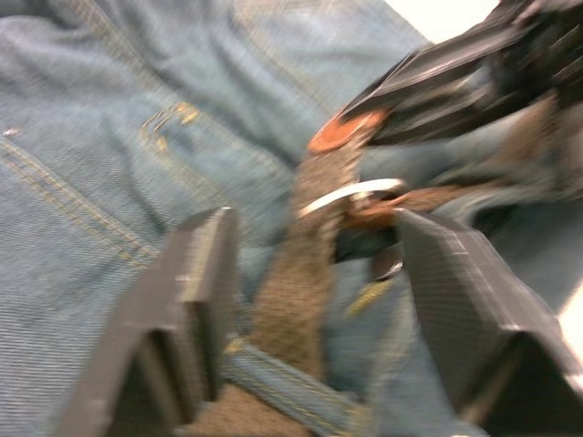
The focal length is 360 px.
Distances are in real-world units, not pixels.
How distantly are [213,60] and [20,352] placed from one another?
194 millimetres

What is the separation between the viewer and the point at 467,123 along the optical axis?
0.158m

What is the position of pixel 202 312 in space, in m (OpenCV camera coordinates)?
(-0.015, 0.017, 0.064)

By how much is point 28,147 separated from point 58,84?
0.050 m

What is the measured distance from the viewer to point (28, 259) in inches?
5.39

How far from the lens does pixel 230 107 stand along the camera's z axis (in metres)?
0.211

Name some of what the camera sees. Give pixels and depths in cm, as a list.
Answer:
- braided belt [301,282]: 13.3 cm

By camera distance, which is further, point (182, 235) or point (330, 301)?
point (330, 301)

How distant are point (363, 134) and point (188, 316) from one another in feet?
0.348

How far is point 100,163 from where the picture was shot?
6.65 inches

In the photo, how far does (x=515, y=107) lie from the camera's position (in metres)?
0.154

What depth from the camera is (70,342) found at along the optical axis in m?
0.121

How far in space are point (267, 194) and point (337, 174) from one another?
4.6 cm

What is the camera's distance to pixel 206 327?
6.6 centimetres

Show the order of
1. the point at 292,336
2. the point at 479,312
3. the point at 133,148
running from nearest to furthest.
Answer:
the point at 479,312 → the point at 292,336 → the point at 133,148

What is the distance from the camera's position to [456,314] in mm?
67

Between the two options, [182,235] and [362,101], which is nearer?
[182,235]

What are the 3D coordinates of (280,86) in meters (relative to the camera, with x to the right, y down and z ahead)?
(-0.006, -0.084, 0.231)
